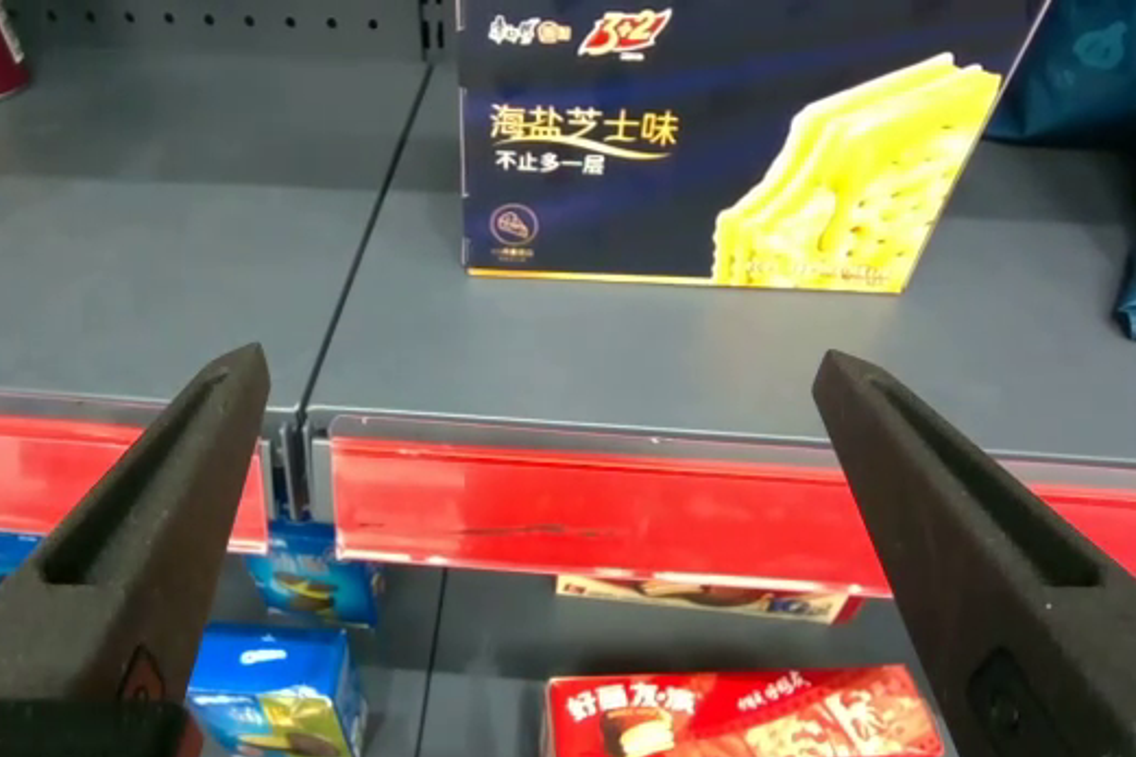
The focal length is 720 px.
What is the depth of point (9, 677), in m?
0.063
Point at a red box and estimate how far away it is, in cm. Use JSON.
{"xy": [836, 718], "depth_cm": 45.6}
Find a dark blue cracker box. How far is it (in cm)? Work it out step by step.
Position in the image: (714, 142)
Opposite edges: (463, 146), (973, 146)
Size in the image = 973 - 463 = 510 px
Real size ~ 16.3 cm
Depth = focal length * real size / size in the image = 720 * 16.3 / 510 = 23.0 cm
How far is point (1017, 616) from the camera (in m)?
0.075
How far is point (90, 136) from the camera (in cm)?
35.7
